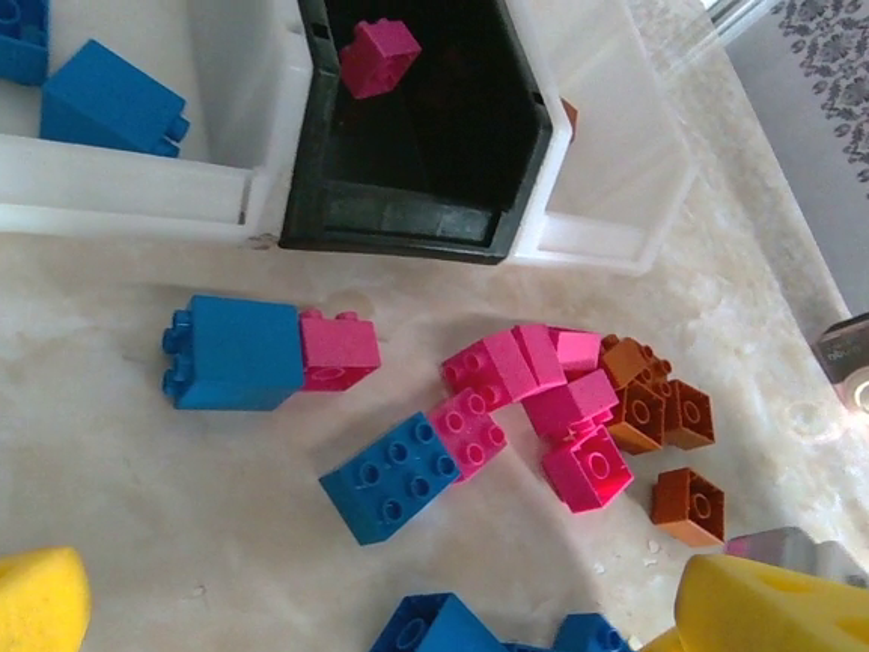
Which sideways move, left or right, lines the gripper up with the blue block at x=234, y=351?
Answer:
Left
Does going left move the gripper away from the small pink brick at x=338, y=350?
Answer:
No
Which way along the image's horizontal axis does the flat blue brick at x=390, y=479 need to go to meet the blue block at x=234, y=351? Reply with left or right.
Answer:
Left
